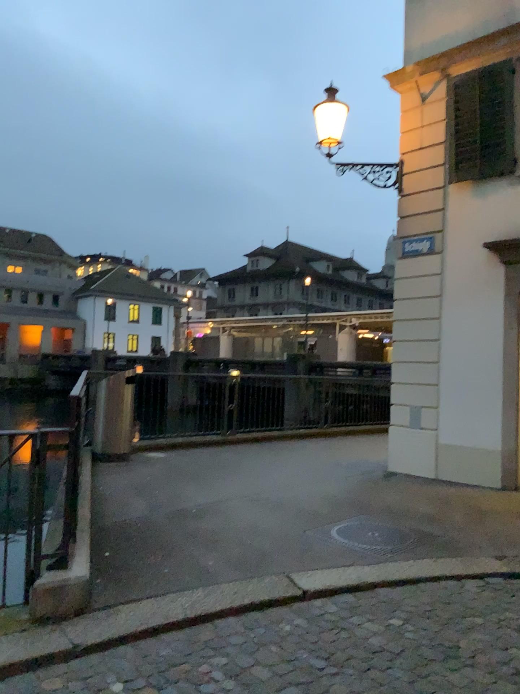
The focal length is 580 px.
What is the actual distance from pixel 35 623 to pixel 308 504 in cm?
248

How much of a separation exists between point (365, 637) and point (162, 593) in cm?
117

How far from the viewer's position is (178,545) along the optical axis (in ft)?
13.8

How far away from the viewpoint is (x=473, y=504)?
194 inches

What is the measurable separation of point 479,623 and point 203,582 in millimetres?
1595

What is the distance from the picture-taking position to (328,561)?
164 inches

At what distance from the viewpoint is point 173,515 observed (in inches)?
182

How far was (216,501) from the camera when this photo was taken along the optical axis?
16.1ft

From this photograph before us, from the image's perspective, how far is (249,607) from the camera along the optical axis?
11.1 feet

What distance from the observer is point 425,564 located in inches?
158

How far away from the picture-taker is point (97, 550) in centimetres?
403

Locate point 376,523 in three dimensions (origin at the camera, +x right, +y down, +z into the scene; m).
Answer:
(0.95, 1.49, 4.67)

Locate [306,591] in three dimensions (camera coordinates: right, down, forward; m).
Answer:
(0.29, 1.52, 3.48)

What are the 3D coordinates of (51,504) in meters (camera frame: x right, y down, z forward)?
(-1.20, 0.95, 3.32)

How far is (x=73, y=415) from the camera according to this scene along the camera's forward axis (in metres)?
3.37
